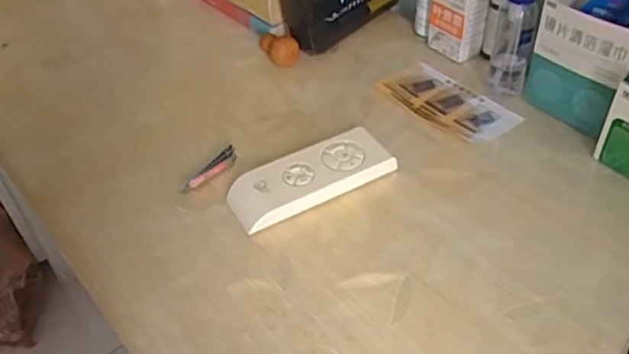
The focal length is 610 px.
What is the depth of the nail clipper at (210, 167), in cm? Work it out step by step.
Opposite edges: (181, 192), (234, 147)
Actual size across the view ≈ 5.6 cm
Size in the image = √((234 − 181)² + (192 − 147)²) = 70 px
Depth = focal length × actual size ÷ size in the image = 610 × 5.6 ÷ 70 = 48.8 cm
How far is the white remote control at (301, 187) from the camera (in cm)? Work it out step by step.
Opposite edges: (232, 211), (381, 145)
Actual size across the view ≈ 12.8 cm
Size in the image = √((381 − 232)² + (211 − 145)²) = 163 px
Depth = focal length × actual size ÷ size in the image = 610 × 12.8 ÷ 163 = 47.9 cm
